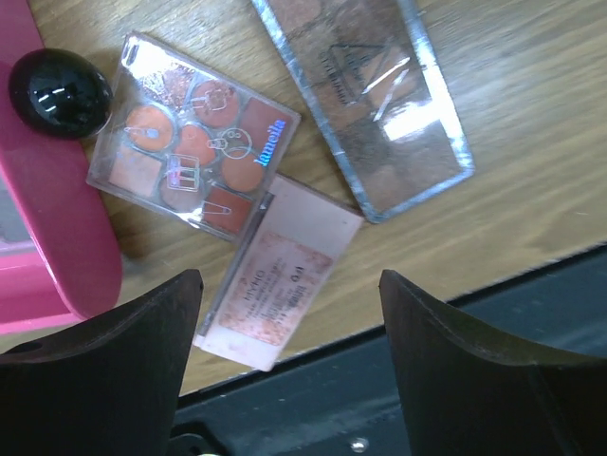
| the small black ball at <60, 94> along-axis offset from the gripper tips | 0.031 m |
| forward reach from the jaw tips to the long brown eyeshadow palette at <358, 56> | 0.062 m |
| fingertip plane to the peach compact at <191, 147> | 0.046 m |
